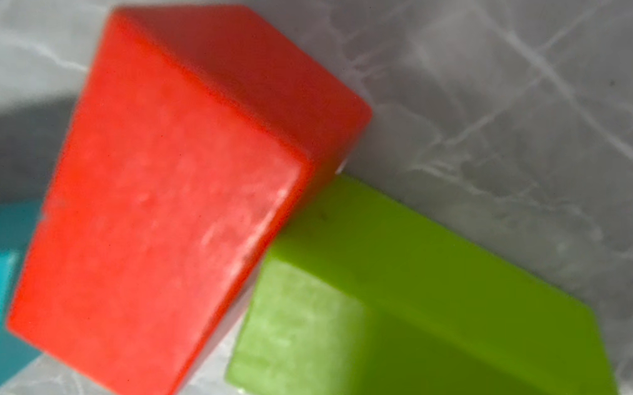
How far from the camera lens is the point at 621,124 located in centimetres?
6.6

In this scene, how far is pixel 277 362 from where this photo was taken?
0.241 ft

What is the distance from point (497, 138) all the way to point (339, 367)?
4.8 centimetres

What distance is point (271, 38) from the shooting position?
0.08m

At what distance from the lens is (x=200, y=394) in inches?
5.12

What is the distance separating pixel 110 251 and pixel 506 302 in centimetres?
6.5

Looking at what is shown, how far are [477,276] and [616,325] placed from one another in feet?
0.12

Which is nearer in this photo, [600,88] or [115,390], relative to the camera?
[600,88]

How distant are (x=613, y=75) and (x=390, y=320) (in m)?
0.06

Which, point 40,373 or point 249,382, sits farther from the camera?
point 40,373

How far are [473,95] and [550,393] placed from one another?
0.05 m

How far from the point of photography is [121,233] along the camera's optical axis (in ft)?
0.23

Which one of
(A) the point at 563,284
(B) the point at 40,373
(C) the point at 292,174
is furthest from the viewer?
(B) the point at 40,373

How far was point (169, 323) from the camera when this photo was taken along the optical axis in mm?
76

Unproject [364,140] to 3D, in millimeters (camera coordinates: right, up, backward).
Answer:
(10, 11, -85)

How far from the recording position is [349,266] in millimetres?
67

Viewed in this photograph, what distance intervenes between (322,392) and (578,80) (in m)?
0.07

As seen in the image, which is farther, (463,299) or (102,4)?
(102,4)

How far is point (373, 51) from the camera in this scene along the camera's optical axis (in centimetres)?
7.9

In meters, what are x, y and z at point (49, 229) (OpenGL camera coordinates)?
(-0.037, -0.005, -0.076)

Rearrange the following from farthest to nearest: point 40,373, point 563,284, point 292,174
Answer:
point 40,373 → point 563,284 → point 292,174

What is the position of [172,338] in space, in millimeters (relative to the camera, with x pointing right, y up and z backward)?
(-22, -22, -77)

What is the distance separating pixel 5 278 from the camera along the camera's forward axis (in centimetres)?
8.5
